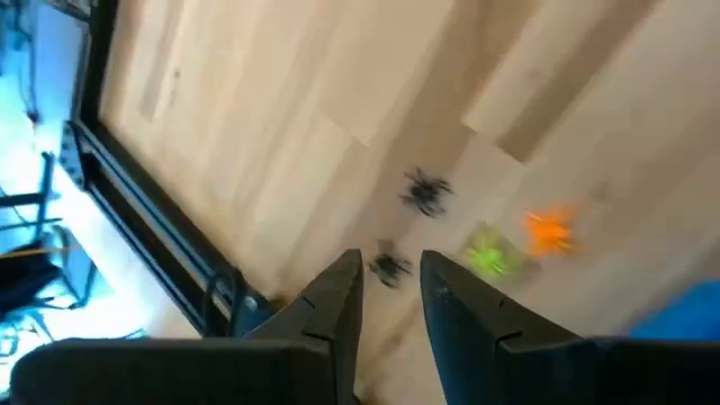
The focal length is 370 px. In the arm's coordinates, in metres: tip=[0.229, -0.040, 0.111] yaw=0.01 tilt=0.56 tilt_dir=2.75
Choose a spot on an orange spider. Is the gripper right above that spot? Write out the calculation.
Orange spider: at (550, 230)
Spot straight below the gripper: (485, 211)
Offset right in the picture ≈ 0.035 m
Offset up in the picture ≈ -0.008 m
Picture right, in the arm's axes = (cos(yaw), sin(yaw)) = (cos(0.01), sin(0.01)) = (1.000, 0.010)
Picture up, in the arm's axes = (-sin(yaw), cos(yaw)) = (-0.010, 1.000)
Move = offset right · picture right + offset up · picture up = 0.035 · (1.000, 0.010) + (-0.008) · (-0.010, 1.000) = (0.035, -0.008) m
Target = tip + move = (0.229, -0.040) + (0.035, -0.008) = (0.264, -0.048) m
Length of the move = √(0.035² + (-0.008)²) = 0.036 m
Lined up (within 0.02 m)? 0.036 ≥ 0.02, so no
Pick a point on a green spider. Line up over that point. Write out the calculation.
Green spider: at (489, 255)
Spot straight below the gripper: (485, 211)
Offset right in the picture ≈ 0.004 m
Offset up in the picture ≈ -0.027 m
Picture right, in the arm's axes = (cos(yaw), sin(yaw)) = (cos(0.01), sin(0.01)) = (1.000, 0.010)
Picture up, in the arm's axes = (-sin(yaw), cos(yaw)) = (-0.010, 1.000)
Move = offset right · picture right + offset up · picture up = 0.004 · (1.000, 0.010) + (-0.027) · (-0.010, 1.000) = (0.004, -0.027) m
Target = tip + move = (0.229, -0.040) + (0.004, -0.027) = (0.233, -0.067) m
Length of the move = √(0.004² + (-0.027)²) = 0.027 m
Lined up before moving (within 0.02 m)? 0.027 ≥ 0.02, so no
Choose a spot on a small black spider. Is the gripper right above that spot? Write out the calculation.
Small black spider: at (390, 268)
Spot straight below the gripper: (485, 211)
Offset right in the picture ≈ -0.063 m
Offset up in the picture ≈ -0.045 m
Picture right, in the arm's axes = (cos(yaw), sin(yaw)) = (cos(0.01), sin(0.01)) = (1.000, 0.010)
Picture up, in the arm's axes = (-sin(yaw), cos(yaw)) = (-0.010, 1.000)
Move = offset right · picture right + offset up · picture up = -0.063 · (1.000, 0.010) + (-0.045) · (-0.010, 1.000) = (-0.063, -0.046) m
Target = tip + move = (0.229, -0.040) + (-0.063, -0.046) = (0.166, -0.086) m
Length of the move = √((-0.063)² + (-0.046)²) = 0.078 m
Lined up (within 0.02 m)? 0.078 ≥ 0.02, so no
